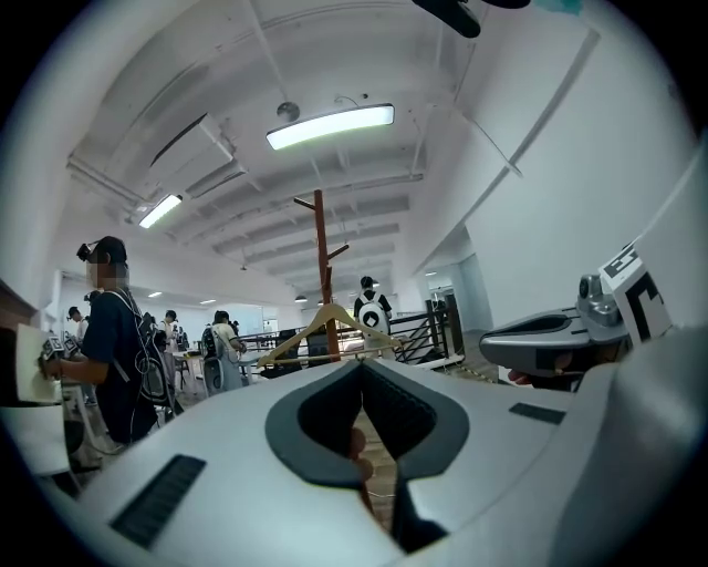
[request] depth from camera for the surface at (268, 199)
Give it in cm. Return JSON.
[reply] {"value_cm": 262}
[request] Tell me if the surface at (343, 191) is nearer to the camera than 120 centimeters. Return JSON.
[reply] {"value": false}
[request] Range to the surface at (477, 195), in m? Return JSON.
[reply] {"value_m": 1.51}
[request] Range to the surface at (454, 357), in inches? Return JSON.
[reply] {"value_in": 106}
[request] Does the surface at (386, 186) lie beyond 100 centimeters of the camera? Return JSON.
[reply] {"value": true}
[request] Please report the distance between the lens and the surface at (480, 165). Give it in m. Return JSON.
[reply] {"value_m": 1.28}
